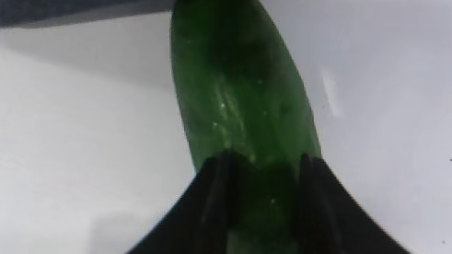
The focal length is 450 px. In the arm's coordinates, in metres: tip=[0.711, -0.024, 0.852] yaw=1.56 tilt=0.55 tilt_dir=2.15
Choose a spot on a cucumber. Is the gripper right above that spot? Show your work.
Cucumber: pixel (237, 88)
Spot straight below the gripper: (262, 183)
Gap right in the picture ≈ -0.007 m
Gap up in the picture ≈ 0.027 m
Picture right, in the arm's axes = (cos(yaw), sin(yaw)) = (cos(1.56), sin(1.56)) = (0.011, 1.000)
Picture up, in the arm's axes = (-sin(yaw), cos(yaw)) = (-1.000, 0.011)
Move = gap right × picture right + gap up × picture up = -0.007 × (0.011, 1.000) + 0.027 × (-1.000, 0.011) = (-0.027, -0.007) m
Goal = tip + move = (0.711, -0.024) + (-0.027, -0.007) = (0.684, -0.031) m
Distance to move = √((-0.027)² + (-0.007)²) = 0.028 m
Lined up (within 0.02 m)? 0.028 ≥ 0.02, so no
